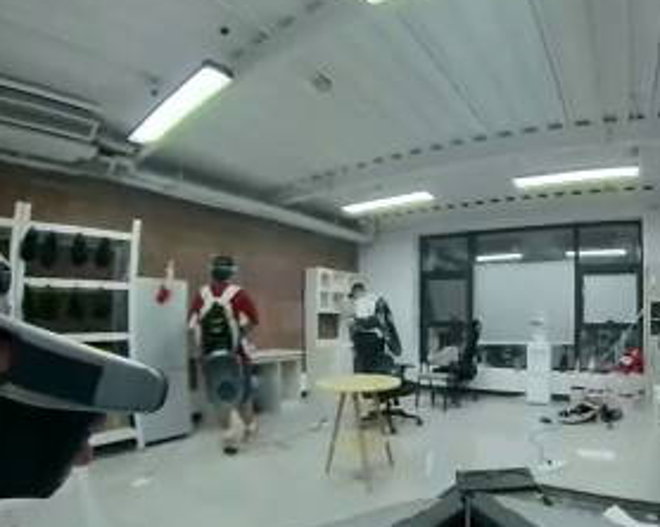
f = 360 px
From where this photo was taken, how far away is the spot at pixel (x=155, y=300)?
A) 3.44 m
B) 1.57 m
=> A) 3.44 m
Which one is more in the foreground, the spot at pixel (x=335, y=381) or the spot at pixel (x=604, y=186)?
A) the spot at pixel (x=335, y=381)
B) the spot at pixel (x=604, y=186)
=> A) the spot at pixel (x=335, y=381)
Is the spot at pixel (x=623, y=150) more remote from the camera than the spot at pixel (x=654, y=119)?
A) Yes
B) No
=> A) Yes
What is the distance between the camera and the spot at pixel (x=219, y=354)?
A) 3.20 m
B) 5.79 m
=> A) 3.20 m
What distance is there between the spot at pixel (x=654, y=119) and the spot at pixel (x=219, y=354)?
A) 4.24 m
B) 9.21 m
=> A) 4.24 m
From this vantage point, how far off is the spot at pixel (x=592, y=399)?
A) 1.65 m
B) 3.09 m
C) 5.80 m
=> B) 3.09 m
